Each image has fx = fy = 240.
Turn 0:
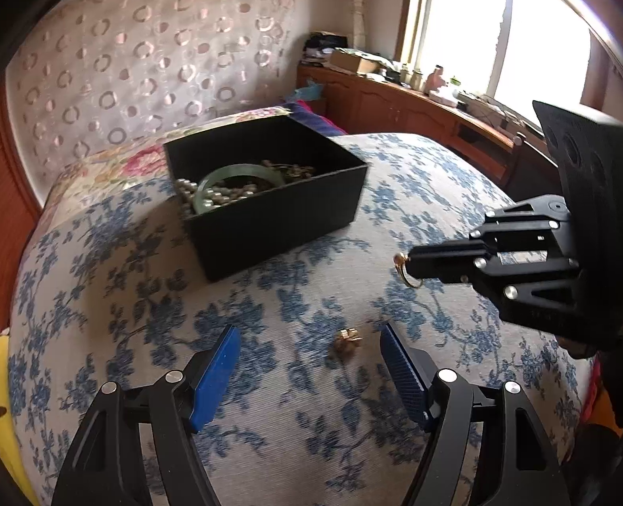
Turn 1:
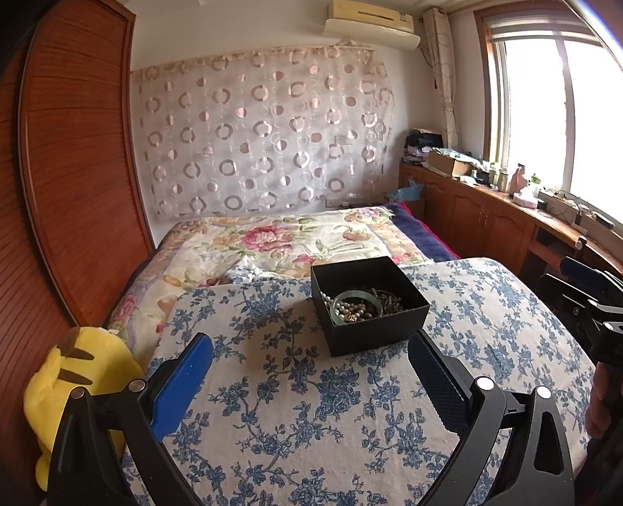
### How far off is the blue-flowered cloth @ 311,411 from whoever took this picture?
21.4 cm

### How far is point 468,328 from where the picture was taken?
29.6 cm

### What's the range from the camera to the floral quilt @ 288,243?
117.4 cm

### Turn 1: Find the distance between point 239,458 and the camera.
16.3 cm

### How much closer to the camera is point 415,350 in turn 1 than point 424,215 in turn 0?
12.7 cm

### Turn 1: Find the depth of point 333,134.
195.3 cm

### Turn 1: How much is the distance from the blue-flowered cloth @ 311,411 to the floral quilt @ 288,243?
98.9 cm

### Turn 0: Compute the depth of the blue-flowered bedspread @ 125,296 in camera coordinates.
13.6 cm

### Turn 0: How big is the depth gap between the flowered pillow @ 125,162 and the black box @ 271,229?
66.3 cm

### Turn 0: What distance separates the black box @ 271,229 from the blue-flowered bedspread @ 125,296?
11.8 cm

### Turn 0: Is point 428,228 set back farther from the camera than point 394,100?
no

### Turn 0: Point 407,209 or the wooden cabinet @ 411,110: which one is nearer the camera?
point 407,209

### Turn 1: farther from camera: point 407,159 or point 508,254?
point 407,159

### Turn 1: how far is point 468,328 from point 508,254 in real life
124.2 cm

